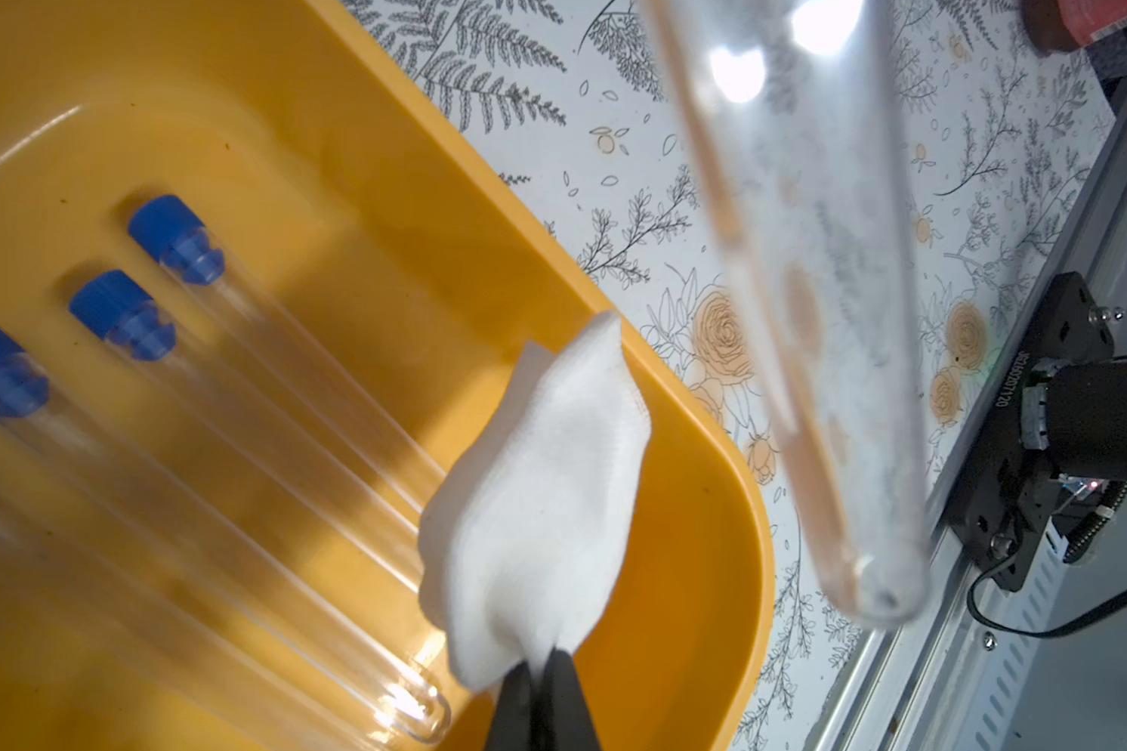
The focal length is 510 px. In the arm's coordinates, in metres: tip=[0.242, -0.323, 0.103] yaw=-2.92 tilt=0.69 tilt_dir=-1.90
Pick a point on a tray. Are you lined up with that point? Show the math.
Tray: pixel (702, 641)
Where the gripper would land if lowered straight down: (436, 574)
Gap right in the image ~ 0.069 m
Gap up in the image ~ -0.015 m
Image right, in the arm's axes = (cos(yaw), sin(yaw)) = (cos(-2.92), sin(-2.92)) = (-0.976, -0.220)
Image up, in the arm's axes = (-sin(yaw), cos(yaw)) = (0.220, -0.976)
Move = gap right * image right + gap up * image up = 0.069 * (-0.976, -0.220) + (-0.015) * (0.220, -0.976) = (-0.071, -0.001) m
New position = tip + move = (0.242, -0.323) + (-0.071, -0.001) = (0.171, -0.324) m
Distance to move = sqrt((-0.071)**2 + (-0.001)**2) = 0.071 m
Lined up (within 0.02 m)? 0.071 >= 0.02, so no
